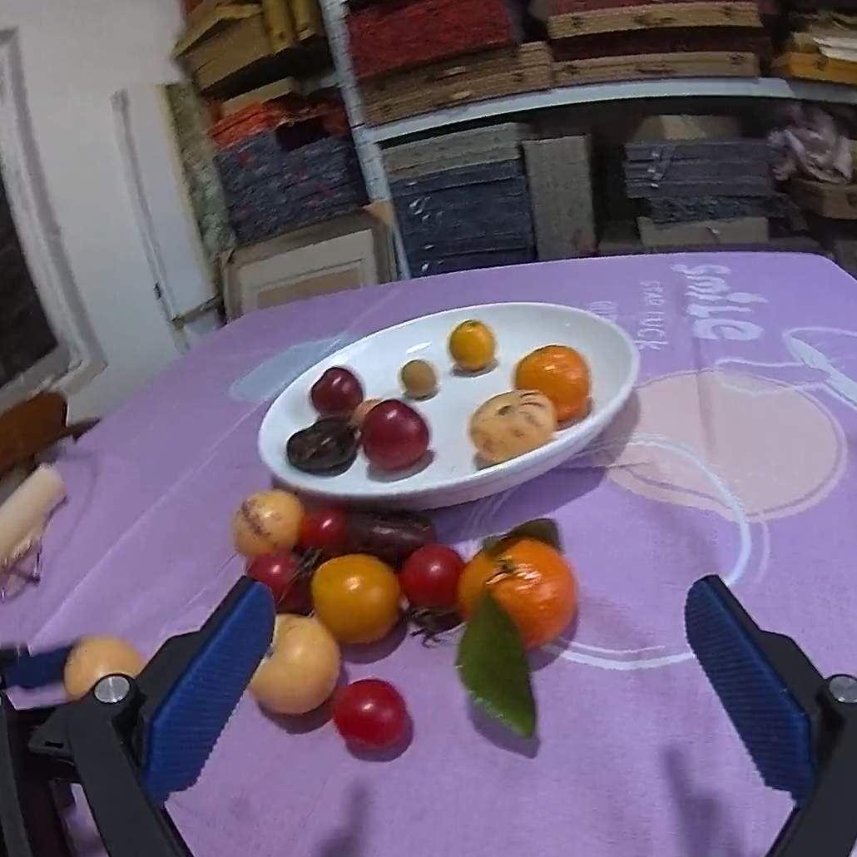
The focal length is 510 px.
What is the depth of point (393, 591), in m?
0.201
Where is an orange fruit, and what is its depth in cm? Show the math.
Location: (529, 577)
Opposite edges: (467, 564), (574, 612)
Size in the image = √((574 - 467)² + (612 - 564)²) = 117 px
Physical size ≈ 4.5 cm
Depth = focal length · physical size / size in the image = 510 · 4.5 / 117 = 19.6 cm
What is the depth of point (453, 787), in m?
0.148
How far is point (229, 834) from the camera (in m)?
0.133
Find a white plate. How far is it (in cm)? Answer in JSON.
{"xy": [525, 326], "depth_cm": 41.5}
